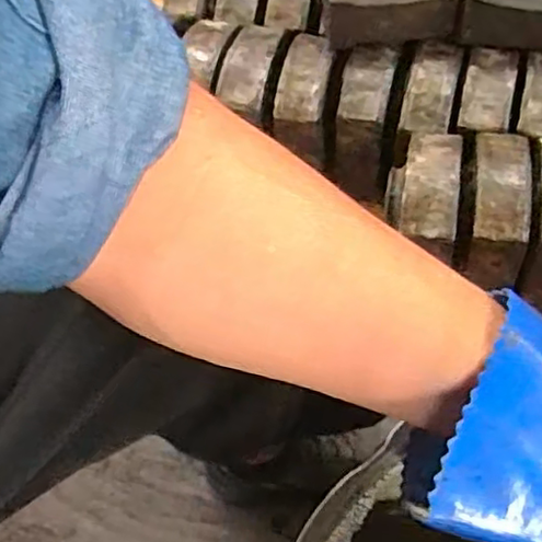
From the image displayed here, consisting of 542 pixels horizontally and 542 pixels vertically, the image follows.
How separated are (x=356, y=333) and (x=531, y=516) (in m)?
0.092

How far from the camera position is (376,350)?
273mm

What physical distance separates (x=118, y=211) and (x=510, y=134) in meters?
0.723

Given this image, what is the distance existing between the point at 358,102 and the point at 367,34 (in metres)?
0.103

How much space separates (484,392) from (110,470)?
2.185 ft

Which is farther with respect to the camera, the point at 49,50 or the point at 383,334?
the point at 383,334

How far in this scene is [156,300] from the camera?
0.286m

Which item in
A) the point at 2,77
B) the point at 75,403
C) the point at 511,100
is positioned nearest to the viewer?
the point at 2,77

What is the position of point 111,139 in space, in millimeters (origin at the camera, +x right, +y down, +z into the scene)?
(-54, -44, 251)

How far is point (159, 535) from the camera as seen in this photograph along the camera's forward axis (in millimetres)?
800

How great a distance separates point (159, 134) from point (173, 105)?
0.013 metres

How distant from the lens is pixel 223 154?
0.275m

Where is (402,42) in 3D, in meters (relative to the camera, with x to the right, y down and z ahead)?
(0.175, -0.300, 0.963)

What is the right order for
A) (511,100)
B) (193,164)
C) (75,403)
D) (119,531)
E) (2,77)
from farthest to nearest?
(511,100), (119,531), (75,403), (193,164), (2,77)

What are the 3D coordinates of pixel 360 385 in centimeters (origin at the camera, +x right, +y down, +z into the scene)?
(3.6, 4.7, 28.4)

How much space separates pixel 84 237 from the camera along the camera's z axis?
0.855ft

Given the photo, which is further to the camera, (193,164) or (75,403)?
(75,403)

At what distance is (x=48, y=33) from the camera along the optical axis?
241 mm

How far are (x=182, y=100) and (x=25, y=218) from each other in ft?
0.226

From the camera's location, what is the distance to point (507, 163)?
2.752 ft

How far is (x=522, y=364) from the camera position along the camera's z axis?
10.25 inches

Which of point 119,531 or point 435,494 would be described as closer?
point 435,494

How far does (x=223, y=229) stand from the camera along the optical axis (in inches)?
10.69
